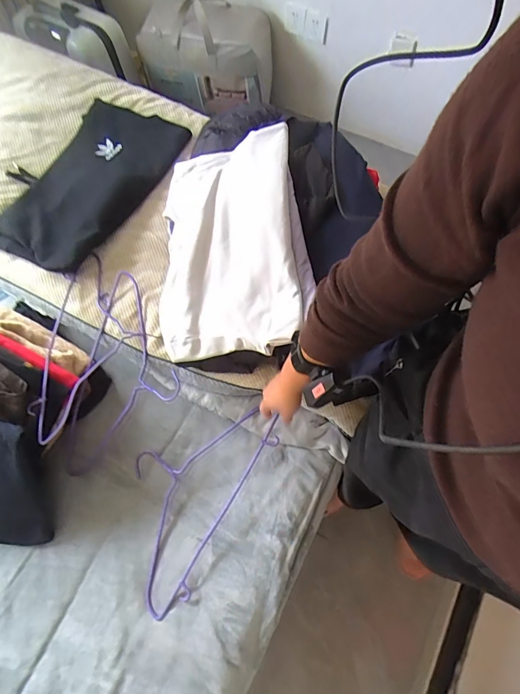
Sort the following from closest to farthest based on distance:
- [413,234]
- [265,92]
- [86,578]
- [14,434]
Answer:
[413,234], [14,434], [86,578], [265,92]

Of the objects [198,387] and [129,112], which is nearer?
[198,387]

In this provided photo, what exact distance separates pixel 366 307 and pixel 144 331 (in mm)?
574

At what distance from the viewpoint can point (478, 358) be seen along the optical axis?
241 millimetres

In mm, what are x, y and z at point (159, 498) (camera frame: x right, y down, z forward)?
(-202, 305, 786)

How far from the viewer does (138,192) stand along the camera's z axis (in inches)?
37.74

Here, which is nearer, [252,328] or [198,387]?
[252,328]

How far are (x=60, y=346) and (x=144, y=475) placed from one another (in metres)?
0.32

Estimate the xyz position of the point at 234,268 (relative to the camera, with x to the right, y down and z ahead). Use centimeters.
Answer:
(-4.6, -14.5, 71.9)

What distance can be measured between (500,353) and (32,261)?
36.90 inches

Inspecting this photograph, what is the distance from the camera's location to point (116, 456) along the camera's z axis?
82.3 centimetres

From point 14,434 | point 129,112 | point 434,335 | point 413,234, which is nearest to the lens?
point 413,234

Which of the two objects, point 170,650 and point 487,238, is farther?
point 170,650

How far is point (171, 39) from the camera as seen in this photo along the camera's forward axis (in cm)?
141.6

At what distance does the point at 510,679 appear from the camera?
35.85 inches

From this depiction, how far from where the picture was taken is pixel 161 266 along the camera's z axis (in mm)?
882

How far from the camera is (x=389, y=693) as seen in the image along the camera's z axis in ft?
3.36

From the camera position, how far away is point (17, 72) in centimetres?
99.8

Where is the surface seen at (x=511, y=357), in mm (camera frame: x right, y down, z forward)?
(135, 6, 210)

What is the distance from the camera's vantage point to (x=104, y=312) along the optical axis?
833 millimetres

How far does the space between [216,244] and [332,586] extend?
3.199 feet

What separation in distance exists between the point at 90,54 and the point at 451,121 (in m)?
1.56

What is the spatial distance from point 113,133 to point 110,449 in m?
0.76
